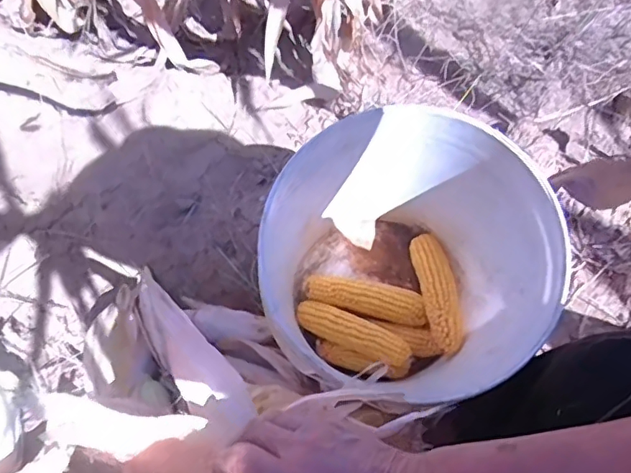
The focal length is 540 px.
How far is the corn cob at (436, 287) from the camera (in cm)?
80.8
